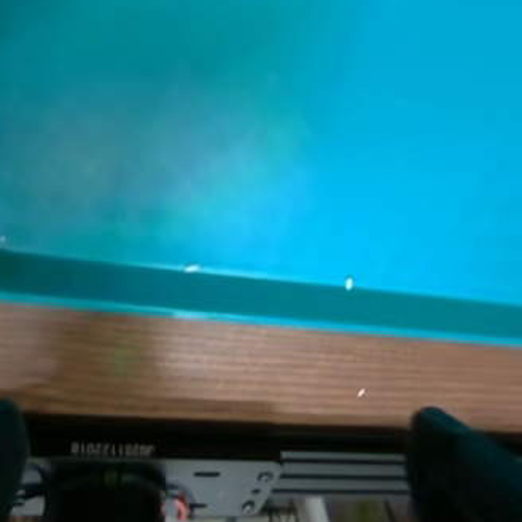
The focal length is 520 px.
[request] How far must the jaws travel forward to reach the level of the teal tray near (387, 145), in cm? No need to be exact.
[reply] 12 centimetres.
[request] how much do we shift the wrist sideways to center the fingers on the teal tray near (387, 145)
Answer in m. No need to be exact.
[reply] Right: 0.07 metres.
